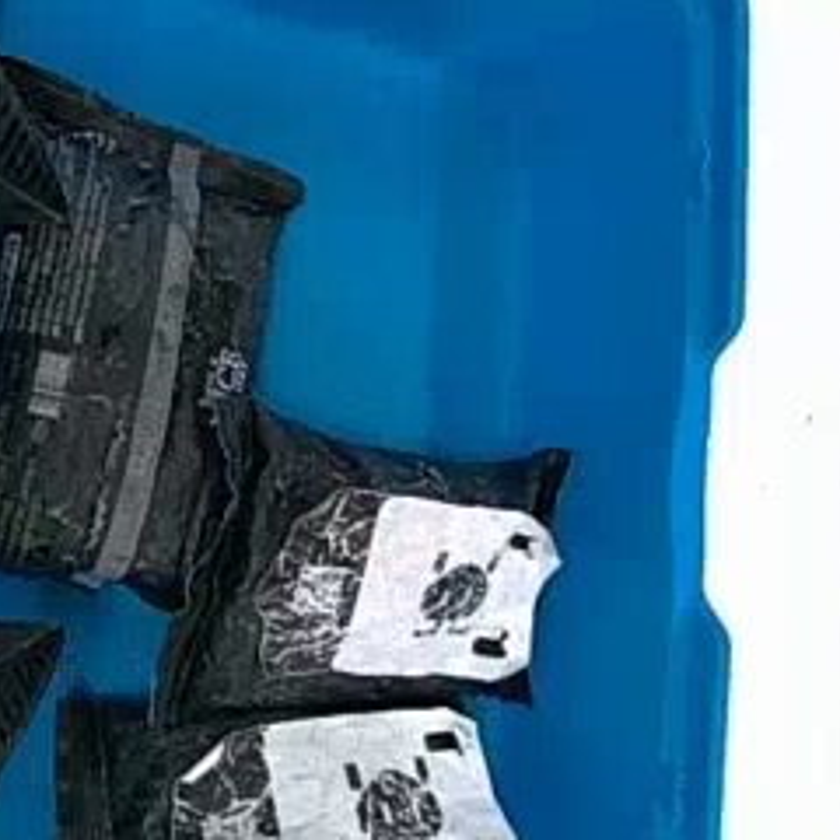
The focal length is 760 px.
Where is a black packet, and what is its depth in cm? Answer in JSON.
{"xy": [281, 589], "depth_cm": 19.6}
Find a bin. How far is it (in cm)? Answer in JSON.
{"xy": [509, 131], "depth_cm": 26.9}
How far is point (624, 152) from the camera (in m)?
0.241
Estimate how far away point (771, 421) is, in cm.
33.6
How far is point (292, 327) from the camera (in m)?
0.242
